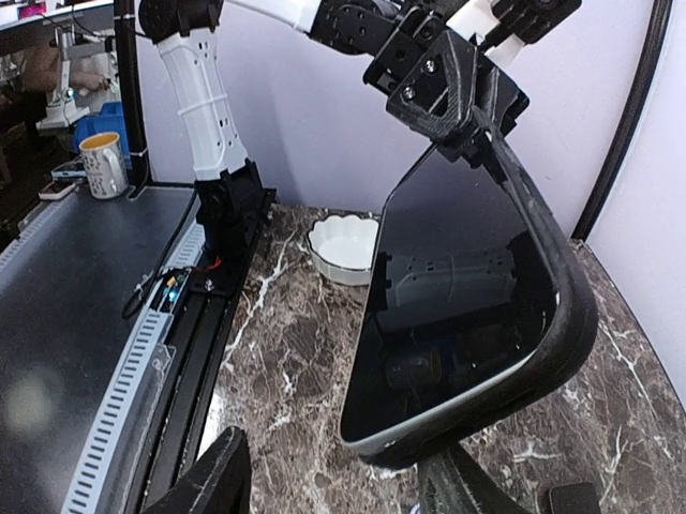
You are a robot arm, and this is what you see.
Tell me the distance from the viewpoint to the surface at (x=356, y=31). Tell me briefly. Around 26.3 cm.
Looking at this photo, would you say the black phone case at (x=568, y=311) is nearer to the camera than the dark screen at (x=461, y=311)? (Y/N) Y
What depth does the camera see the surface at (x=422, y=362) at? Tell me briefly. Somewhere near 8.4 cm.
What's the z-distance of the surface at (x=573, y=157) from the camera? Tell me briefly. 65.3 cm from the camera.
